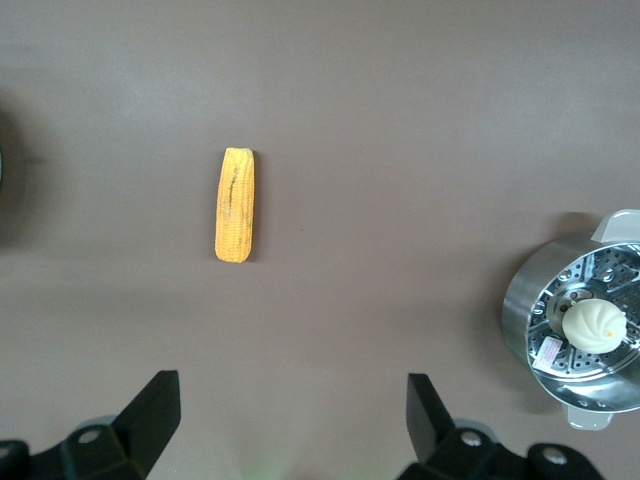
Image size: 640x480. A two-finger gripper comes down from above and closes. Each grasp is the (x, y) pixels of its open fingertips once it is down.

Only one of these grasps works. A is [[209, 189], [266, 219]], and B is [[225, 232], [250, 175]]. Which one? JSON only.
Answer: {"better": "A", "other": "too_narrow"}

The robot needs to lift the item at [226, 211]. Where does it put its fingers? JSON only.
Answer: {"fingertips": [[214, 203], [261, 206]]}

